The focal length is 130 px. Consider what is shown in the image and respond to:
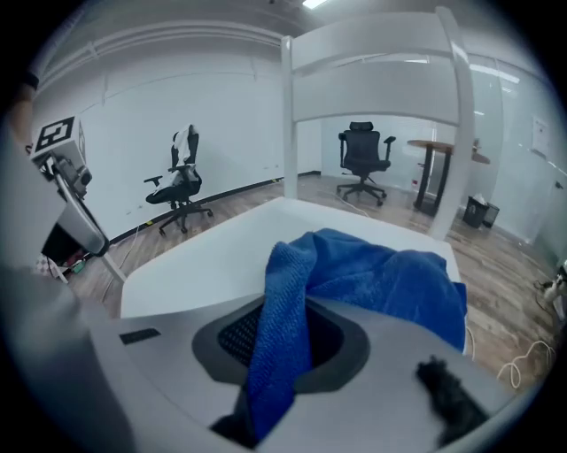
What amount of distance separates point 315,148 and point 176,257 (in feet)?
11.090

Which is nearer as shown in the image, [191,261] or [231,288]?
[231,288]

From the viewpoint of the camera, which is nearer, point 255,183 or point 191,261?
point 191,261

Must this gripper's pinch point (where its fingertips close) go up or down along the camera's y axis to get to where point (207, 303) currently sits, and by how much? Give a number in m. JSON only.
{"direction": "down", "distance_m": 0.030}

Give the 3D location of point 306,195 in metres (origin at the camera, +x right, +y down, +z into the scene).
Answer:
(0.267, -0.412, 1.751)

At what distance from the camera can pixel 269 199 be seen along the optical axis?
1.765 meters

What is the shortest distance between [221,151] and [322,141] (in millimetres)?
2234

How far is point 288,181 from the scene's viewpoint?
0.330 metres

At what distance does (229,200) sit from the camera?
6.421ft

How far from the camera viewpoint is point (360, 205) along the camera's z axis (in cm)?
134.8

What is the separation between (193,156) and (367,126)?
7.803 feet

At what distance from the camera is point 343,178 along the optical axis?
2.625 meters

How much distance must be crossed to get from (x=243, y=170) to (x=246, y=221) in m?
2.326

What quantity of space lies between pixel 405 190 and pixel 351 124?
140.7 centimetres

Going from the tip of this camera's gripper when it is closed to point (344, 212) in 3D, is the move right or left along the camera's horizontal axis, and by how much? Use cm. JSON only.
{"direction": "right", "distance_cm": 12.6}

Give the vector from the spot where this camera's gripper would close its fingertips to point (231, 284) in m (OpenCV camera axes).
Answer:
(-0.056, 0.014, 0.035)

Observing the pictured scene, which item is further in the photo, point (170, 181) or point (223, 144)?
point (223, 144)

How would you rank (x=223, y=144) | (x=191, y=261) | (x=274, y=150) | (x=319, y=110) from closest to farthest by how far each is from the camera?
(x=191, y=261), (x=319, y=110), (x=223, y=144), (x=274, y=150)

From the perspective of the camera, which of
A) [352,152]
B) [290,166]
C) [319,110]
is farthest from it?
[352,152]

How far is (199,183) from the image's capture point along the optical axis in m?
1.351

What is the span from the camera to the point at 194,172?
48.38 inches

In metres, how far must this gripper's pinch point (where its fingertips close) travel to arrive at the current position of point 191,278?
0.126

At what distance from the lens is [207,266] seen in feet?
0.543

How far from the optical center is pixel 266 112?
6.564 ft

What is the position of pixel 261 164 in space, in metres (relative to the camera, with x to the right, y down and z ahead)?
(-0.468, -1.200, 2.397)

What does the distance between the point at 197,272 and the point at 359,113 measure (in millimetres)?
351

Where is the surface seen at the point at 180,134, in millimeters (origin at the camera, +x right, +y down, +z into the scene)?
(-1258, -1092, 1147)
